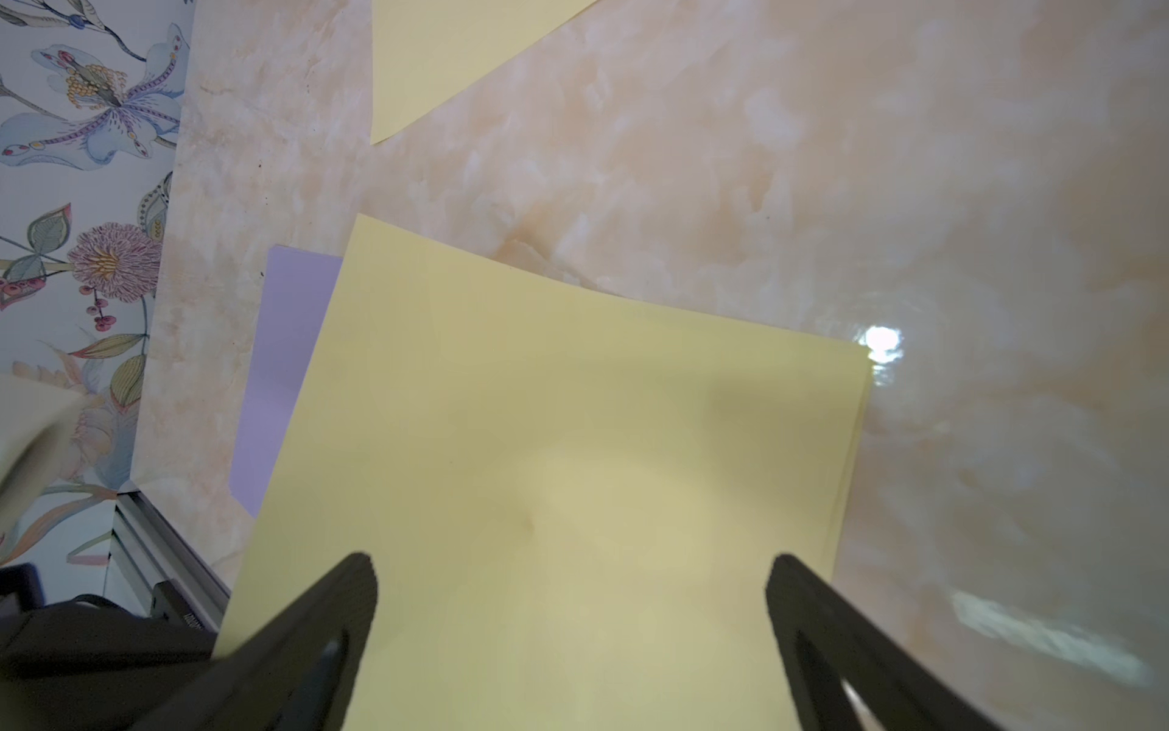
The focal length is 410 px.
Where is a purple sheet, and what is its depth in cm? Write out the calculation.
Pixel: (302, 272)
Opposite edges: (229, 486), (307, 251)
Size in pixels = sqrt((307 - 229)**2 + (486 - 251)**2) = 248 px
Physical size ~ 20.6 cm
Depth = focal length * physical size / size in pixels = 410 * 20.6 / 248 = 34.1 cm
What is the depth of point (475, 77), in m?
0.234
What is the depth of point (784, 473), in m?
0.137
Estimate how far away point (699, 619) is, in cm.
14.6
